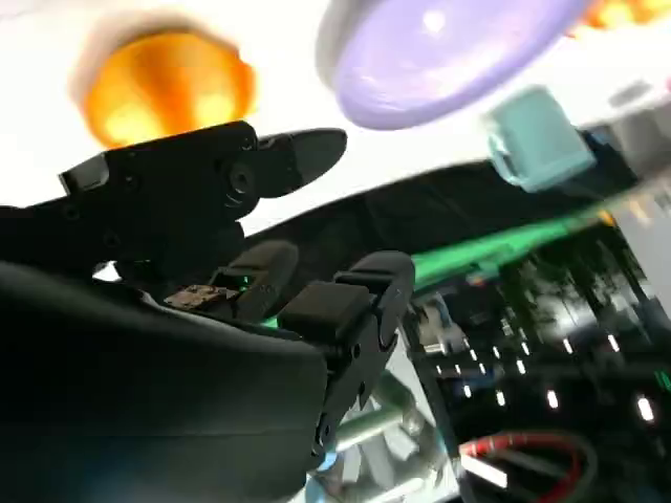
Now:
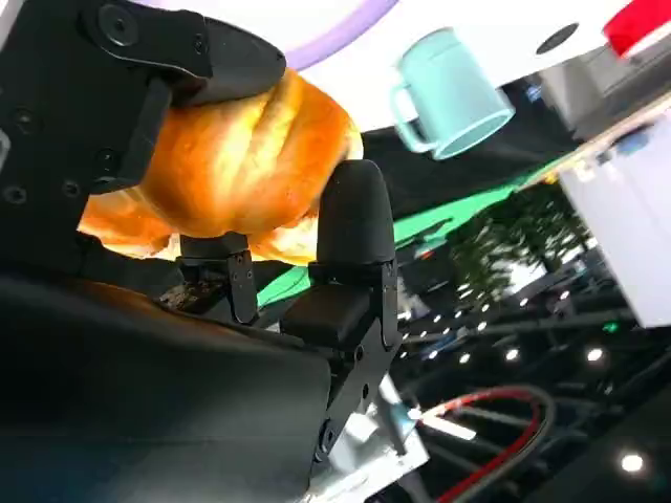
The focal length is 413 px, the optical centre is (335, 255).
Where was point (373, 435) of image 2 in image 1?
[414, 453]
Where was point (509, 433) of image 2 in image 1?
[546, 483]
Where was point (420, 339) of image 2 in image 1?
[455, 374]
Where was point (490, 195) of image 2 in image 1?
[549, 227]
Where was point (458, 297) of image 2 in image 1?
[499, 334]
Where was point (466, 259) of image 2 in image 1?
[509, 295]
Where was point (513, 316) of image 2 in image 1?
[555, 361]
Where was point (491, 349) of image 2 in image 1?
[530, 392]
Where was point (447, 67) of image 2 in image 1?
[538, 115]
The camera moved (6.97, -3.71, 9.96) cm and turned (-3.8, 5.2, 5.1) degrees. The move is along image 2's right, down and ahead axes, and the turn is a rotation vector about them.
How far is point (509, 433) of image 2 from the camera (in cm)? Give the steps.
In image 1: (546, 483)
Lens distortion: small
With the camera's turn undone = (546, 483) rotated by (3.8, -5.2, -5.1) degrees = (512, 424)
Parallax in y = 424 - 433 = -9 px, too small to triangulate
Estimated depth ≈ 395.4 cm
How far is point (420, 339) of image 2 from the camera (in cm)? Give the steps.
In image 1: (455, 374)
Lens distortion: small
With the camera's turn undone = (455, 374) rotated by (3.8, -5.2, -5.1) degrees = (422, 334)
Parallax in y = 334 - 339 = -5 px, too small to triangulate
Estimated depth ≈ 462.6 cm
